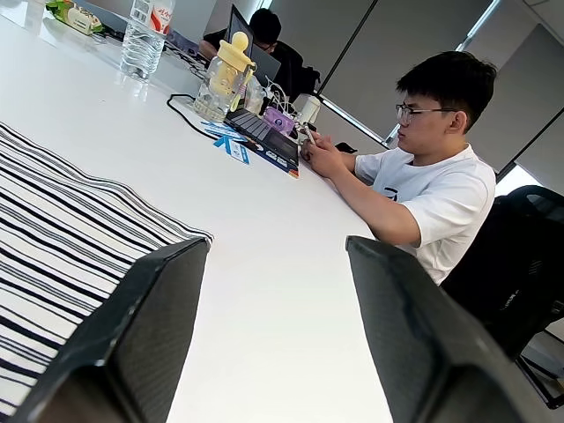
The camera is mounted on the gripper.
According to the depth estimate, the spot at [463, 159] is 28.8 in from the camera.
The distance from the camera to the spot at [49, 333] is 5.5 in.
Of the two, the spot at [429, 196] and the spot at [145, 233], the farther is the spot at [429, 196].
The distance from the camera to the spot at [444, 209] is 26.2 in.
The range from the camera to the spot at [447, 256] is 29.2 in.
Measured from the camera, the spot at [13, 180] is 7.8 in away.
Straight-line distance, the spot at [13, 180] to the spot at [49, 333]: 5.3 in.
